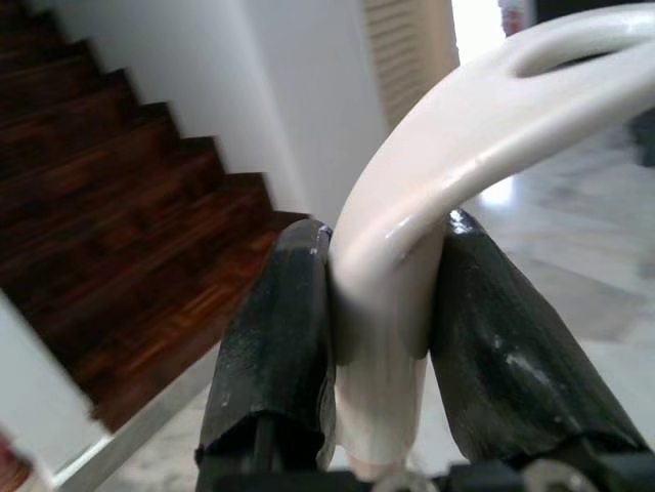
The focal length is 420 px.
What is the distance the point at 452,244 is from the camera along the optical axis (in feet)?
0.238

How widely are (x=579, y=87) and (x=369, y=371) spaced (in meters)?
0.068

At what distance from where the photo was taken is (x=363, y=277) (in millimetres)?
65

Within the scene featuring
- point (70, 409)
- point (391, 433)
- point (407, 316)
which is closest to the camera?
point (407, 316)

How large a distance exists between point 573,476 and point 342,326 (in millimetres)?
57

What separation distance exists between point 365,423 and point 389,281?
4.3 centimetres

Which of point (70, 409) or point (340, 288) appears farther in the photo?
point (70, 409)

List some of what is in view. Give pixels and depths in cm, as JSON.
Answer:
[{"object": "cream dustpan handle", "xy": [408, 267], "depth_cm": 6.4}]

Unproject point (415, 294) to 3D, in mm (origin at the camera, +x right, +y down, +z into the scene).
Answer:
(14, 9, 68)

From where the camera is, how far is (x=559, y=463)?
82mm

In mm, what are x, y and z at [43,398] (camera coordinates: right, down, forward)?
(-600, 331, 875)

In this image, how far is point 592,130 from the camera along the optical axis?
82 millimetres

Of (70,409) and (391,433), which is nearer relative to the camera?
(391,433)

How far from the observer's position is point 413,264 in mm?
64

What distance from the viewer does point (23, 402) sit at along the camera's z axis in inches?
33.64

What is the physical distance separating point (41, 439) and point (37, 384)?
0.124 metres

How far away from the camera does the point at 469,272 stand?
0.067m

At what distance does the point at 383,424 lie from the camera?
0.303ft
